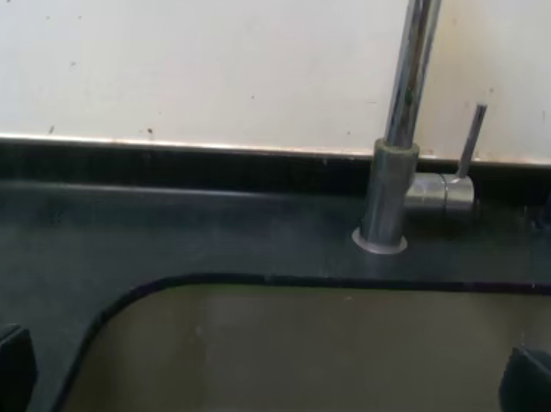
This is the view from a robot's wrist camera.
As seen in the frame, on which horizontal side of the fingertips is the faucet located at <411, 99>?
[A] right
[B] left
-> [A] right
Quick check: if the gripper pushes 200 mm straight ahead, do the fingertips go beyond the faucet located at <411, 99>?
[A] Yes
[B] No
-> [B] No
